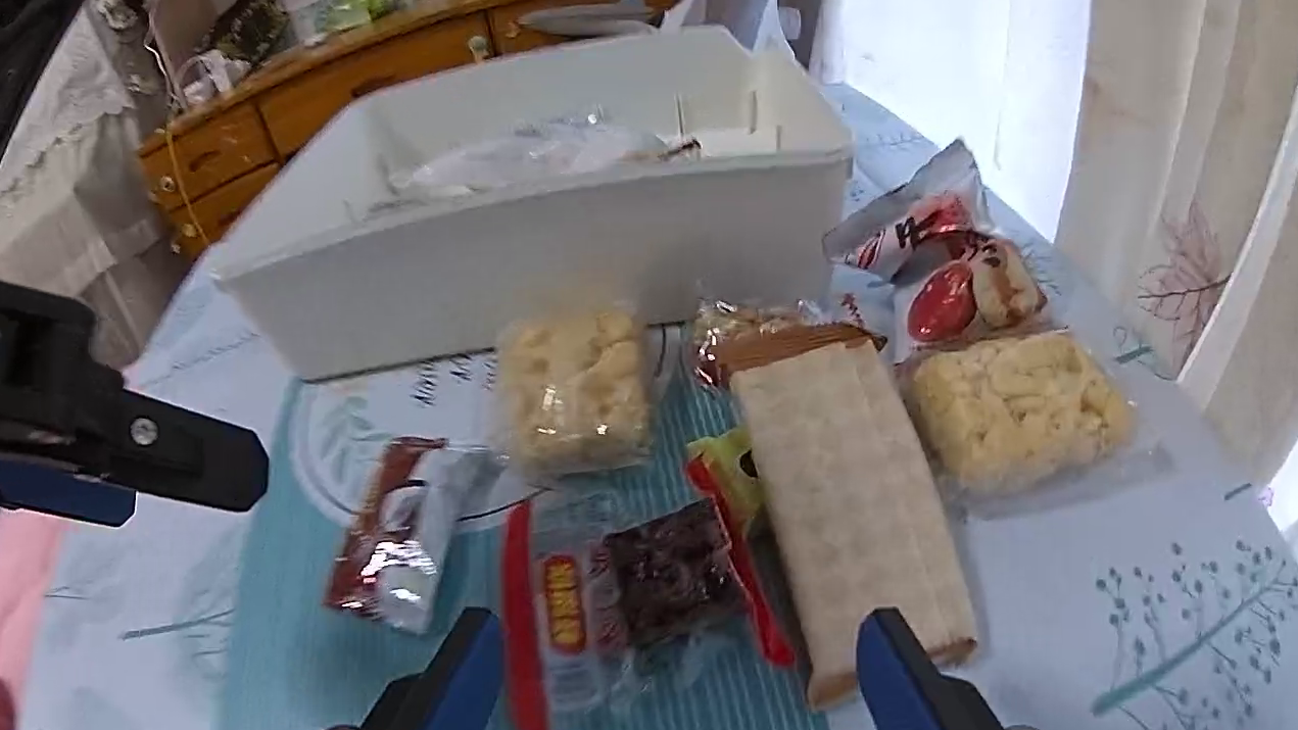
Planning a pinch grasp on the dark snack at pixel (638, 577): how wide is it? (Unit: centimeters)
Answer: 3.8
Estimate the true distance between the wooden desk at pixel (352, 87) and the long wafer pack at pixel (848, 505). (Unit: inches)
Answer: 48.1
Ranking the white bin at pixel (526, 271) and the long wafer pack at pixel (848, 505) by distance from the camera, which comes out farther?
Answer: white bin
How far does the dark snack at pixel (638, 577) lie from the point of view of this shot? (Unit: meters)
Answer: 0.197
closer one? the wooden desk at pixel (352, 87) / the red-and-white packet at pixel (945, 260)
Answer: red-and-white packet
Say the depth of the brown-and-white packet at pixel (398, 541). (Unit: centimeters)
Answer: 21.9
